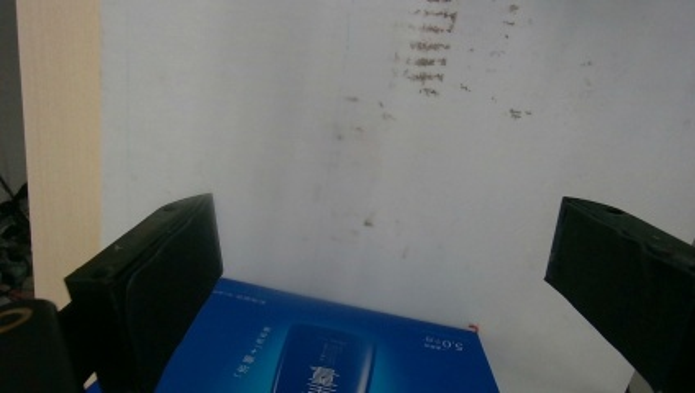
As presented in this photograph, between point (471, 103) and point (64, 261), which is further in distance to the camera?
point (64, 261)

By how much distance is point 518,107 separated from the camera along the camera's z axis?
0.27m

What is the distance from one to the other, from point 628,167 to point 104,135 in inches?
17.03

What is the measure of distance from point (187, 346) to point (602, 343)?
33.6 cm

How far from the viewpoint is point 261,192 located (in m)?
0.31

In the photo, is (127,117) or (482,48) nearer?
(482,48)

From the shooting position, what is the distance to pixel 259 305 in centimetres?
29.6

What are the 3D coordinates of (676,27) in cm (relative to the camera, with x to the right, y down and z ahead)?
(22.8, -11.8, 24.7)

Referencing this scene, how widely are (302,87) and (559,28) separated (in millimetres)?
194

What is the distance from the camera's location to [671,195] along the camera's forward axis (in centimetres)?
27.2

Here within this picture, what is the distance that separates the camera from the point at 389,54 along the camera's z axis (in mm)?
270

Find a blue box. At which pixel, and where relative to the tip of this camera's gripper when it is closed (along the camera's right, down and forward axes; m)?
(328, 351), offset (-0.023, 0.104, 0.142)

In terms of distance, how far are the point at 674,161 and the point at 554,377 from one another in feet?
0.67

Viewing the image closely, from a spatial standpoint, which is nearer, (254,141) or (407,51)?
(407,51)

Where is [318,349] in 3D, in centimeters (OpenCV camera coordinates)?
(-2.1, 11.0, 25.7)

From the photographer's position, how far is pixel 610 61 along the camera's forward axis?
256 millimetres

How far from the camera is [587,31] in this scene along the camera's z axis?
0.830ft

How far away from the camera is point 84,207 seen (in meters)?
0.35
